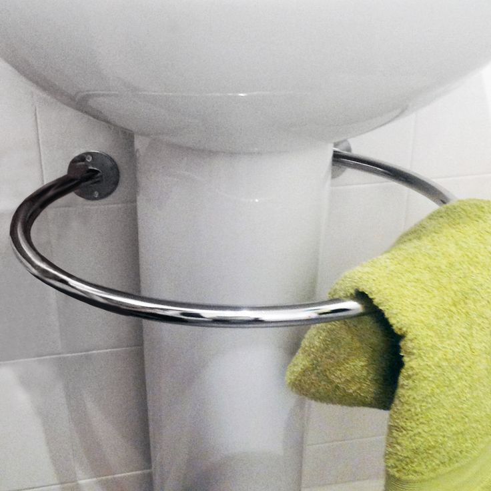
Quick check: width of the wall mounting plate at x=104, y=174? 6.1 cm
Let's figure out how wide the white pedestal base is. 17.3 cm
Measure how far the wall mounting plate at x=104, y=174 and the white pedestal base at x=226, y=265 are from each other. 27.6 cm
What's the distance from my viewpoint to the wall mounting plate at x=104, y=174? 113.9 cm
